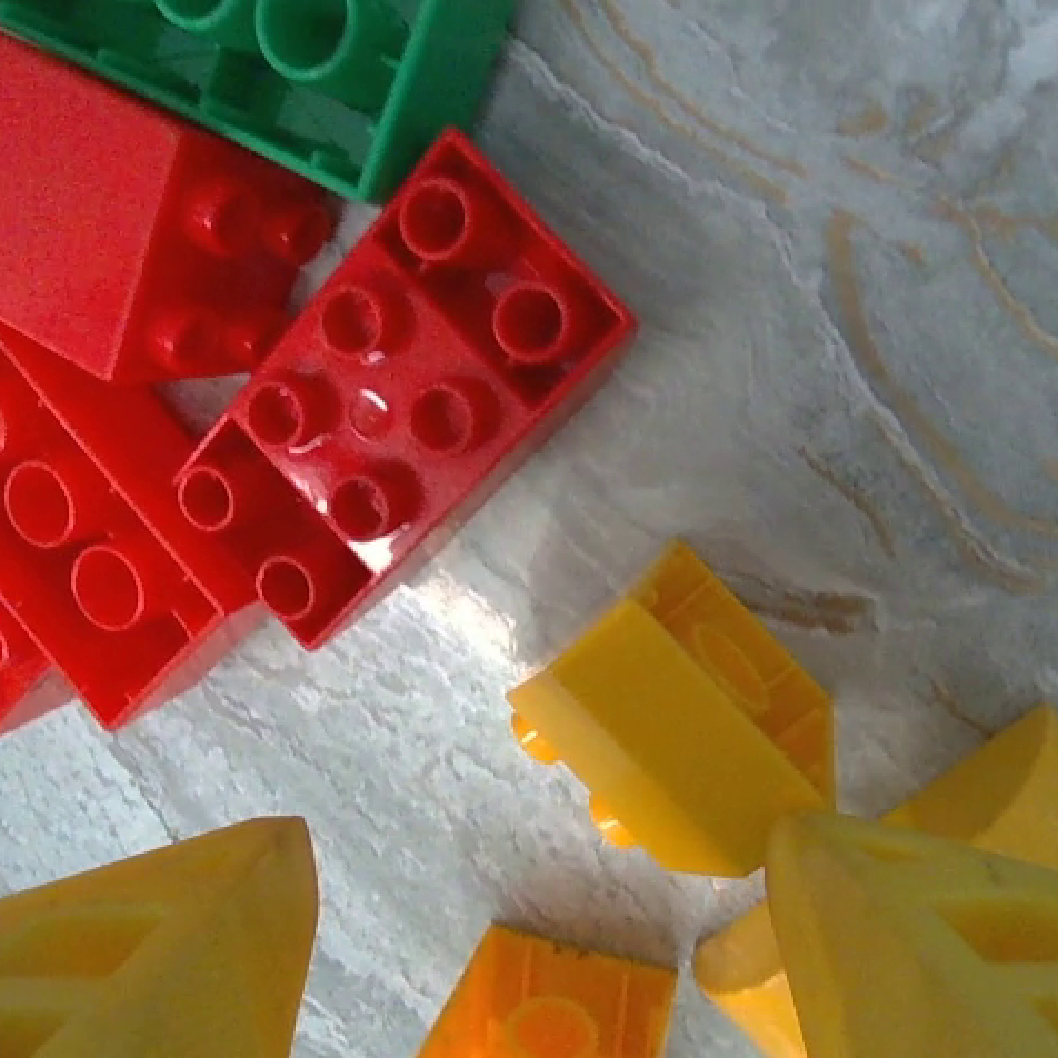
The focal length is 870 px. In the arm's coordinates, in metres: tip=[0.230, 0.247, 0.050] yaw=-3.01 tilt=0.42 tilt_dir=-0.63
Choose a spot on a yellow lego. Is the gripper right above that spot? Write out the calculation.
Yellow lego: pixel (681, 727)
Going straight down, the gripper lands at: (624, 724)
Gap right in the picture ~ 0.013 m
Gap up in the picture ~ 0.013 m
Picture right, in the arm's axes = (cos(yaw), sin(yaw)) = (cos(-3.01), sin(-3.01)) = (-0.991, -0.131)
Picture up, in the arm's axes = (-sin(yaw), cos(yaw)) = (0.131, -0.991)
Move = gap right * picture right + gap up * picture up = 0.013 * (-0.991, -0.131) + 0.013 * (0.131, -0.991) = (-0.011, -0.015) m
New position = tip + move = (0.230, 0.247) + (-0.011, -0.015) = (0.219, 0.232) m
Length of the move = sqrt((-0.011)**2 + (-0.015)**2) = 0.019 m
Lined up (within 0.02 m)? 0.019 < 0.02, so yes
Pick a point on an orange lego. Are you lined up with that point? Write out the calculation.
Orange lego: pixel (547, 1010)
Going straight down, the gripper lands at: (624, 724)
Gap right in the picture ~ -0.008 m
Gap up in the picture ~ -0.039 m
Picture right, in the arm's axes = (cos(yaw), sin(yaw)) = (cos(-3.01), sin(-3.01)) = (-0.991, -0.131)
Picture up, in the arm's axes = (-sin(yaw), cos(yaw)) = (0.131, -0.991)
Move = gap right * picture right + gap up * picture up = -0.008 * (-0.991, -0.131) + (-0.039) * (0.131, -0.991) = (0.003, 0.040) m
New position = tip + move = (0.230, 0.247) + (0.003, 0.040) = (0.233, 0.287) m
Length of the move = sqrt(0.003**2 + 0.040**2) = 0.040 m
Lined up (within 0.02 m)? 0.040 >= 0.02, so no
